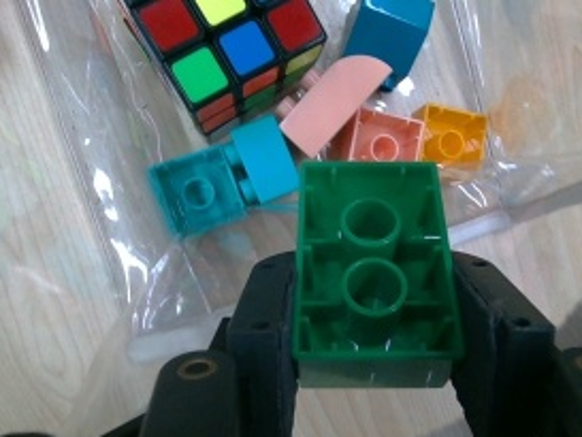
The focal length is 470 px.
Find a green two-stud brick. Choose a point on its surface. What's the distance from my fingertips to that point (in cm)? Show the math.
Where the fingertips would meet: at (368, 283), depth ≈ 11.2 cm
Green two-stud brick: at (372, 276), depth ≈ 9.1 cm
Ahead = object depth − fingertip depth = 9.1 − 11.2 = -2.1 cm
Right of the fingertips ≈ -0.1 cm
Down from the fingertips ≈ -0.3 cm
Total distance = √(ahead² + right² + down²) = √((-2.1)² + (-0.1)² + (-0.3)²) = 2.1 cm
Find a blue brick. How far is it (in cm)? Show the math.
Location: (389, 35)
Edges: (350, 26), (418, 49)
Size in the image = √((418 − 350)² + (49 − 26)²) = 72 px
Physical size ≈ 3.1 cm
Distance = focal length × physical size / size in the image = 470 × 3.1 / 72 = 20.2 cm
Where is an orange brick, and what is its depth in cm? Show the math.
Location: (455, 133)
Edges: (424, 131), (485, 142)
Size in the image = √((485 − 424)² + (142 − 131)²) = 62 px
Physical size ≈ 3.0 cm
Distance = focal length × physical size / size in the image = 470 × 3.0 / 62 = 22.7 cm
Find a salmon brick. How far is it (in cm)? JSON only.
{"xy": [376, 139], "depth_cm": 20.7}
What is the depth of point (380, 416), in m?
0.24
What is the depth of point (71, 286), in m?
0.20
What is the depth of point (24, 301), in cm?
19.8
